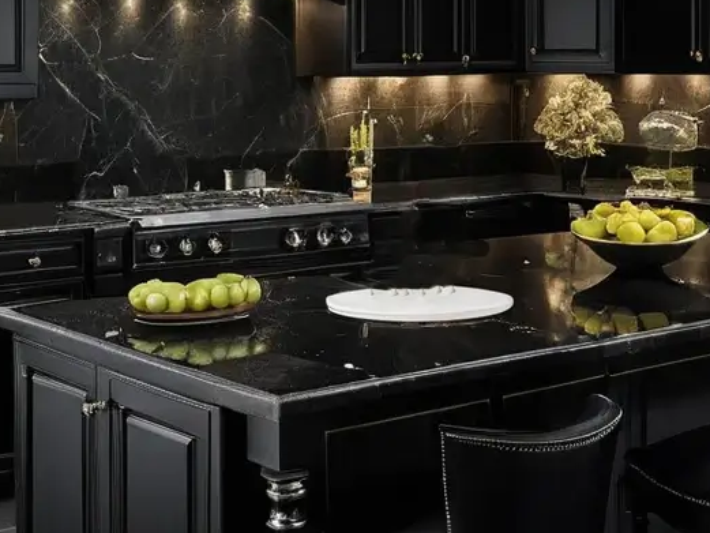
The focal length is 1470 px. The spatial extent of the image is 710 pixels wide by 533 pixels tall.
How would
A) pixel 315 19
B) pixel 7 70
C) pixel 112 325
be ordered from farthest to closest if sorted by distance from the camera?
pixel 315 19 → pixel 7 70 → pixel 112 325

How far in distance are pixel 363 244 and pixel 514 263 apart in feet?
6.61

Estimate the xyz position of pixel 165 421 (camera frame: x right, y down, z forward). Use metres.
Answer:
(-0.42, 0.35, 3.27)

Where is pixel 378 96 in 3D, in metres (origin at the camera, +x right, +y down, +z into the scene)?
(0.12, -0.87, 7.49)

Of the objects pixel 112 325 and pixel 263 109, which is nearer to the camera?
pixel 112 325

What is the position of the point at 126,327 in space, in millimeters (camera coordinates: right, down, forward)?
(-550, 147, 3528)

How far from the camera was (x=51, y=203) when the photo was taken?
6.35m

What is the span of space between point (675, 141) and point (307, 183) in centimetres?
180

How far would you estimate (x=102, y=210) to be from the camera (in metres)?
6.04

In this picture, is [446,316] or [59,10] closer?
[446,316]

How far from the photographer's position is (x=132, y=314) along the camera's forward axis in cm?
369

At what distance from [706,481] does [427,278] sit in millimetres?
1047

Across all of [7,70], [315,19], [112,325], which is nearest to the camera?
[112,325]

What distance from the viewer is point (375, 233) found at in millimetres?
6696

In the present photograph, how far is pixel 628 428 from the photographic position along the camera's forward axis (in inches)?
159

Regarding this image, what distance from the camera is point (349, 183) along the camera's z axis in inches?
287

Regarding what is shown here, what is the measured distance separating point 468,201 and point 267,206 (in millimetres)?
1183

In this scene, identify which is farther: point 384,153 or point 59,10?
point 384,153

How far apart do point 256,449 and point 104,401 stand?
58cm

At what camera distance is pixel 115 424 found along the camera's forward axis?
344 centimetres

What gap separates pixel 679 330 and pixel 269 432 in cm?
112

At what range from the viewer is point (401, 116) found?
759 centimetres

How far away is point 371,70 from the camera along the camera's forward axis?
22.7ft
